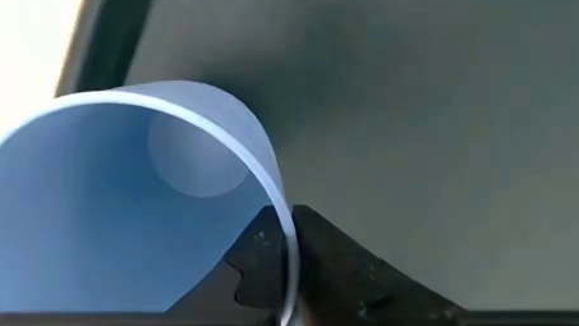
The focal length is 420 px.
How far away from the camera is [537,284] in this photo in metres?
0.220

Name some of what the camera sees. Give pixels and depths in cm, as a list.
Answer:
- cup (123, 198): 15.1 cm

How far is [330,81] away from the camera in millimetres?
191

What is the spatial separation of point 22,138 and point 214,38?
0.110 m

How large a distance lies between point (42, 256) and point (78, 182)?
27mm

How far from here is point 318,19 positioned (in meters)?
0.182

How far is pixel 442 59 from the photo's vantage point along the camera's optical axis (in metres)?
0.185

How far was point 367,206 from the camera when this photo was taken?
0.689 ft

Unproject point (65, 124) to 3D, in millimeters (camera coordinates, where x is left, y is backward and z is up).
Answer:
(62, -108, 11)

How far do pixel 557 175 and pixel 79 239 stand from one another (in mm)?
204

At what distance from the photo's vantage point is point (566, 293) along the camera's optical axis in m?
0.221

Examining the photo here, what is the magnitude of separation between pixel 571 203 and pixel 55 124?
219 mm

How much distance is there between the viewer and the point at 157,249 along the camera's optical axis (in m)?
0.147

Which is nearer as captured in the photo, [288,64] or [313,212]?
[313,212]

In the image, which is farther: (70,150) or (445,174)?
(445,174)

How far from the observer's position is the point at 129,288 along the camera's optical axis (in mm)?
127

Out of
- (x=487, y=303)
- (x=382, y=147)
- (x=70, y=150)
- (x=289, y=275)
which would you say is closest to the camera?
(x=289, y=275)

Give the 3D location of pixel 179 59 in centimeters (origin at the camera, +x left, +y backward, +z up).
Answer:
(5.2, -19.0, 4.9)
